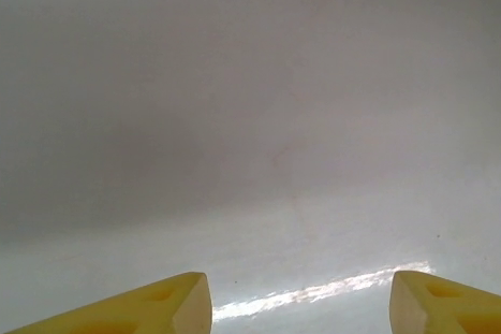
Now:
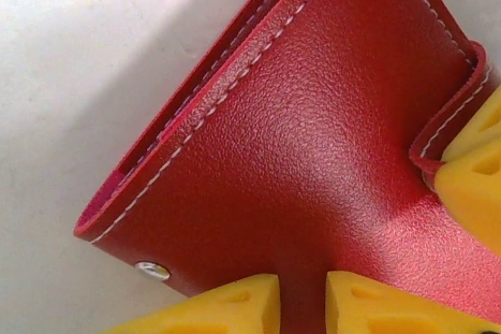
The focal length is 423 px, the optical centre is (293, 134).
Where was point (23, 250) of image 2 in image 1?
[431, 126]
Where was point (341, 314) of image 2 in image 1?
on the gripper
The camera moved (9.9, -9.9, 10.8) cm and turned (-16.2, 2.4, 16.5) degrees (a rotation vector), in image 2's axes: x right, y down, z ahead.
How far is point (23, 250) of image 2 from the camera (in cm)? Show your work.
Match in image 1: (431, 126)
Lens distortion: small
Without the rotation = (431, 126) rotated by (16.2, -2.4, -16.5) degrees = (393, -34)
Shift in x = 393 - 23 = 370 px
Pixels from centre = 393 - 293 = 100 px
Depth = (focal length × move right - pixels from centre × move ahead) / shift = (423 × 9.9 - 100 × 10.8) / 370 = (4187.7 - 1080) / 370 = 3107.7 / 370 = 8.4 cm
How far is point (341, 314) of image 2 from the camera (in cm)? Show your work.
Match in image 1: it moves with the camera, so can't triangulate
Depth ≈ 7.0 cm
